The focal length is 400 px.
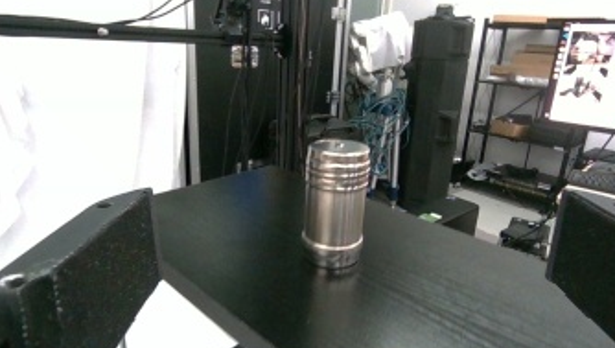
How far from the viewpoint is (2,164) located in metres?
1.45

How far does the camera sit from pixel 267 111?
2.20m

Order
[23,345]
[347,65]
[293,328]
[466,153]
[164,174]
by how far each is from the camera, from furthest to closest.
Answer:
[466,153] → [347,65] → [164,174] → [293,328] → [23,345]

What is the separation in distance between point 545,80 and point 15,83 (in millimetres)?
2805

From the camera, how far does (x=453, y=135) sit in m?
2.44

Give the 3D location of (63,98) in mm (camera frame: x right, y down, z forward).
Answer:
(-950, -294, 1575)

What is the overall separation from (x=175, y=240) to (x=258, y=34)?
1.14 m

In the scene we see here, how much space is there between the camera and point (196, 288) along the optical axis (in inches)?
9.55

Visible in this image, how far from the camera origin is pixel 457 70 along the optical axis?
7.536 ft

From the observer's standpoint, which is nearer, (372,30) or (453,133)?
(453,133)

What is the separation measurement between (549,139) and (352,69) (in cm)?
135.2

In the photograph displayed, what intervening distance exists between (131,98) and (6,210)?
627 mm

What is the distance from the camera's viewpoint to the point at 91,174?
1677mm

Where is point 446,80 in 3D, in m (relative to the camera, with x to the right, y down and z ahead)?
(0.796, -0.537, 2.272)

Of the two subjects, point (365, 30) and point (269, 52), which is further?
point (365, 30)

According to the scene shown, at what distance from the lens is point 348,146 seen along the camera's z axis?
25.9 centimetres

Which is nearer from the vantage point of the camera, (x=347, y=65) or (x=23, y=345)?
(x=23, y=345)

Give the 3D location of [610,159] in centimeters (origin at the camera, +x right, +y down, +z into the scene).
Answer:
(178.5, -8.7, 229.8)

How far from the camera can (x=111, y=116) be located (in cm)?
168.7

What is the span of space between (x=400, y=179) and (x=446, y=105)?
540 mm

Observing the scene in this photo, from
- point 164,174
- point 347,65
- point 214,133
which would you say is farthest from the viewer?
point 347,65

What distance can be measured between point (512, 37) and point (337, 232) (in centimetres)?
318.7

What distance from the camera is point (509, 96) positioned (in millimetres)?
2963
